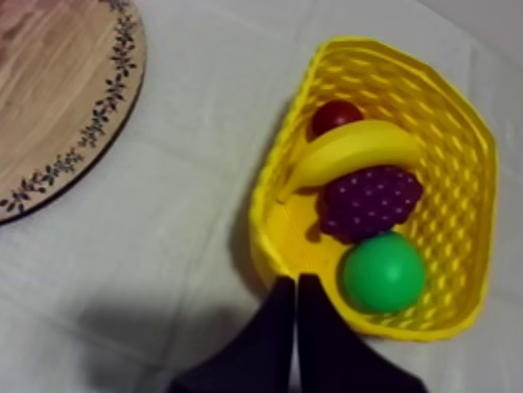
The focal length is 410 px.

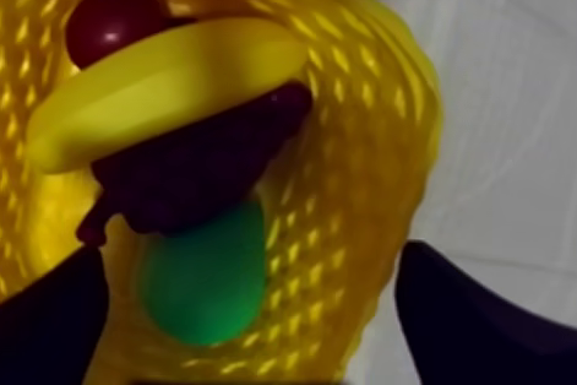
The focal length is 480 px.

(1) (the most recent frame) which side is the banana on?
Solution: Left.
